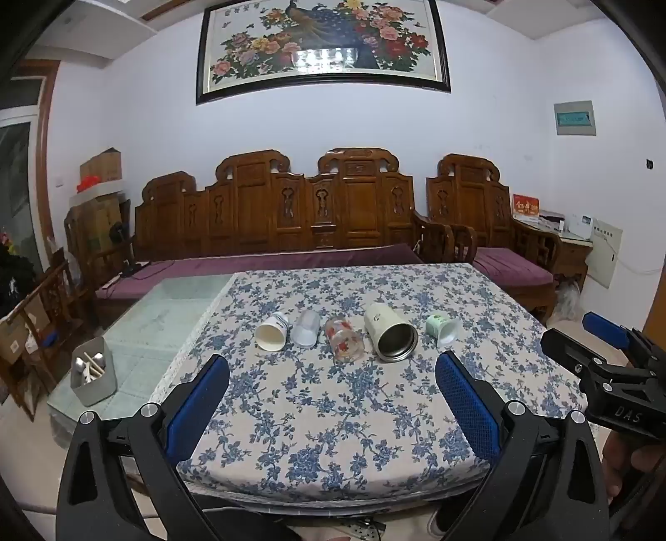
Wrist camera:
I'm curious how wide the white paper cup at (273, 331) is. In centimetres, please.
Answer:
7.2 cm.
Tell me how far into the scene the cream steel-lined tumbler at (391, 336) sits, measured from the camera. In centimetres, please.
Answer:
51.3 cm.
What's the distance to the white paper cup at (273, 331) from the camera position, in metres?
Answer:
0.544 m.
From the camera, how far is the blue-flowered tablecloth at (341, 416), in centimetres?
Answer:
38.7 cm.
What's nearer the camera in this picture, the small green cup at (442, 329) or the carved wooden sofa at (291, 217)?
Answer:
The small green cup.
